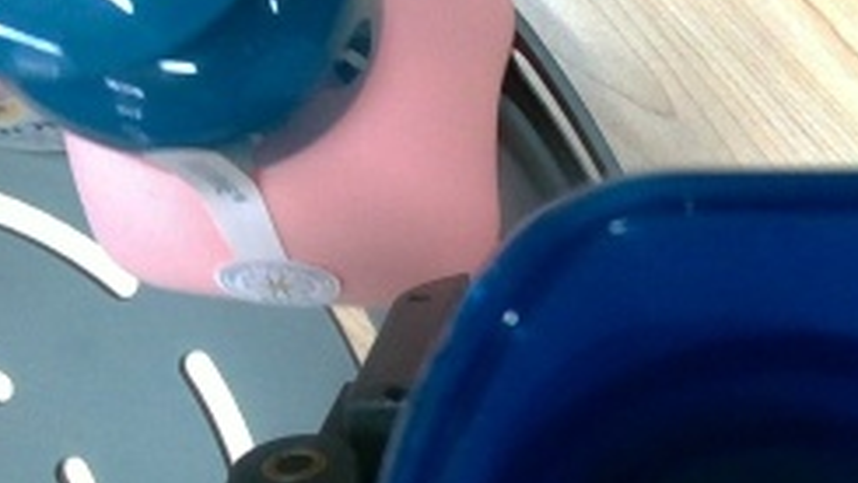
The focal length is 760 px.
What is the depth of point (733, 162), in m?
0.203
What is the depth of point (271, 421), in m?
0.194
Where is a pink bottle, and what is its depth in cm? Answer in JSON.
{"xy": [355, 218], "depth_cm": 10.1}
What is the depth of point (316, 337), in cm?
19.4
